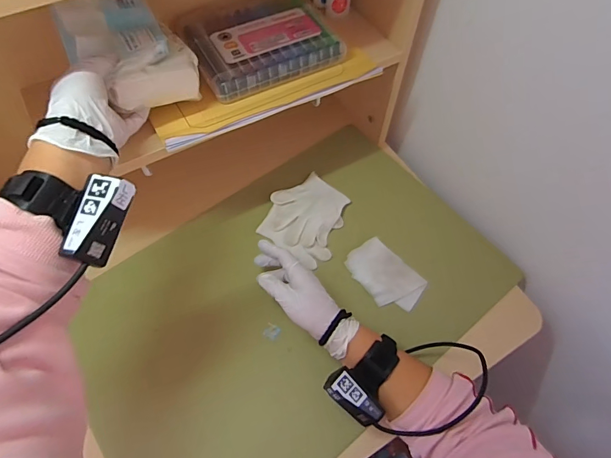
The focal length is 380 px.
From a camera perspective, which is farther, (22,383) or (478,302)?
(478,302)

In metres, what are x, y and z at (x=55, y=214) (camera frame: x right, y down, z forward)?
(-0.193, -0.011, 0.293)

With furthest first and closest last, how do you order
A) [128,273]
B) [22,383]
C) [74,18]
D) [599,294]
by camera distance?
[128,273] → [599,294] → [74,18] → [22,383]

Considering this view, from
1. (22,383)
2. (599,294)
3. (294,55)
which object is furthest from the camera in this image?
(599,294)

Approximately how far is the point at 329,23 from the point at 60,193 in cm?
46.0

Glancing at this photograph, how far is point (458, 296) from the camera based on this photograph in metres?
0.660

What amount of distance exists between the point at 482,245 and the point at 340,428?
0.362 m

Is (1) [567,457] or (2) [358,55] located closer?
(2) [358,55]

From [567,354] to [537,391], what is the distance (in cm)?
11.4

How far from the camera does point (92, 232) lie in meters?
0.285

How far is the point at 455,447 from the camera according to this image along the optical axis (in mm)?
398

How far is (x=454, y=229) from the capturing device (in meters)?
0.643

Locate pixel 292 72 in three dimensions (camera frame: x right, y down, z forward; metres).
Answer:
(-0.016, -0.200, 0.485)

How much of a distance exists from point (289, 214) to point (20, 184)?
375mm

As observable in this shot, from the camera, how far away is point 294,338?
1.712 feet

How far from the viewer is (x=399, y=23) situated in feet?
1.694

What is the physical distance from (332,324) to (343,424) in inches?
5.45

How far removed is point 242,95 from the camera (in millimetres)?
478

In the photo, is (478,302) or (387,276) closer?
(387,276)

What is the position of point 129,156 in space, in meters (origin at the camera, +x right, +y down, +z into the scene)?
(-0.204, -0.085, 0.442)

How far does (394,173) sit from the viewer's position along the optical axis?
681mm

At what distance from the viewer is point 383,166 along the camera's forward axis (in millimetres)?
687

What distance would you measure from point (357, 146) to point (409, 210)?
15.3cm
